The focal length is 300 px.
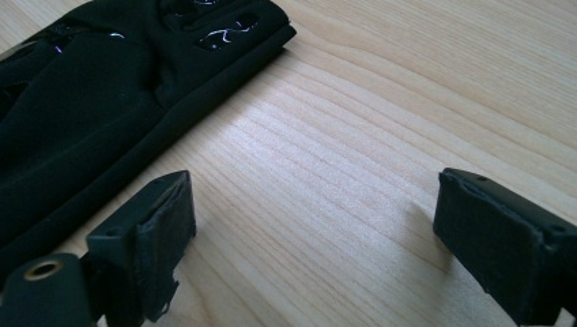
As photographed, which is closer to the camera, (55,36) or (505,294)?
(505,294)

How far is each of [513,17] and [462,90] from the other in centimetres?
6.8

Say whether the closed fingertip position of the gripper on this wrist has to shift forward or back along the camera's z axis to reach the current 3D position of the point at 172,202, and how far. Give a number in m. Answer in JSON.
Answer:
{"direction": "back", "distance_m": 0.039}

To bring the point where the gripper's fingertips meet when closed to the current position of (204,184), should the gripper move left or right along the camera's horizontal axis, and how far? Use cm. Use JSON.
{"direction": "left", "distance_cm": 4.1}

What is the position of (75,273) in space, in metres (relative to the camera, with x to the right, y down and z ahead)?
(-0.038, 0.020, 0.052)

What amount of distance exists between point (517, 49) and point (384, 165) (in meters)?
0.101

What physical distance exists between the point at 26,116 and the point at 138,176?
0.042 m

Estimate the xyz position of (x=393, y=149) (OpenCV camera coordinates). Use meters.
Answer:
(0.044, -0.006, 0.122)

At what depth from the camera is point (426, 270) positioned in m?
0.104

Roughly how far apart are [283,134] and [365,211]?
45 millimetres

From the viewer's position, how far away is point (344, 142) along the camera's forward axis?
123 millimetres

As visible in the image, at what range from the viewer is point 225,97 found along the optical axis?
13.4 centimetres

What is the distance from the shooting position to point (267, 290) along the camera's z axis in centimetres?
10.0

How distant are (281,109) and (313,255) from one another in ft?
0.205

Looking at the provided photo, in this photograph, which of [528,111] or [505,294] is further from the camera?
[528,111]

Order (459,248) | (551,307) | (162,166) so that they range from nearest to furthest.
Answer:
(551,307)
(459,248)
(162,166)

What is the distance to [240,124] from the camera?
0.126 m

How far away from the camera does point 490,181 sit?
7.7cm

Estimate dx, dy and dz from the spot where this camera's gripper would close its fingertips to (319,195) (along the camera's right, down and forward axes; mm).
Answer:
(3, 6, 0)

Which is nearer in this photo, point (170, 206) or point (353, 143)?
point (170, 206)

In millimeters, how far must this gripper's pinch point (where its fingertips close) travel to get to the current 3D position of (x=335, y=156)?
16

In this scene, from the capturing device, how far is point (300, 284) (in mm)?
101

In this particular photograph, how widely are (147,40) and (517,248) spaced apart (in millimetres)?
150

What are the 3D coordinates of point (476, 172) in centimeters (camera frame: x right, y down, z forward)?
(7.6, 0.4, 11.9)

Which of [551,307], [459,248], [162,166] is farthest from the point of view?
[162,166]

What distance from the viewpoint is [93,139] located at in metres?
0.109

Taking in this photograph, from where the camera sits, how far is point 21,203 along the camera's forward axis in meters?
0.100
